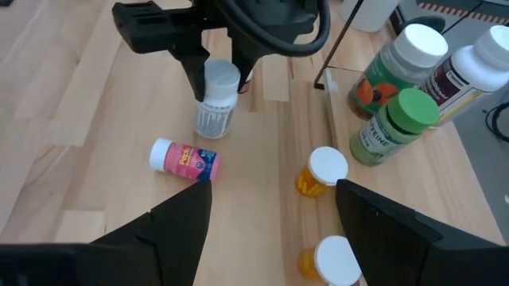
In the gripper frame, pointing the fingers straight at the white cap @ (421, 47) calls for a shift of 6.4in right and 2.3in up.
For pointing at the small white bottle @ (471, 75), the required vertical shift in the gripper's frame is up.
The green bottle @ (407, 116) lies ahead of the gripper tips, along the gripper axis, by 5.6in.
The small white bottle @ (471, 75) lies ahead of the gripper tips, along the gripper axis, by 7.9in.
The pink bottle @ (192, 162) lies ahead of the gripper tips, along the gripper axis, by 6.7in.
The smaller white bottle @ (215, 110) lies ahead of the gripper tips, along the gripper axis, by 7.7in.
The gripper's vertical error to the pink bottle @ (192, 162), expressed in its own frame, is 2.6in down.
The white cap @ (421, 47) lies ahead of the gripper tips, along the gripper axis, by 7.4in.
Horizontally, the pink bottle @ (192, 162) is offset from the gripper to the left.
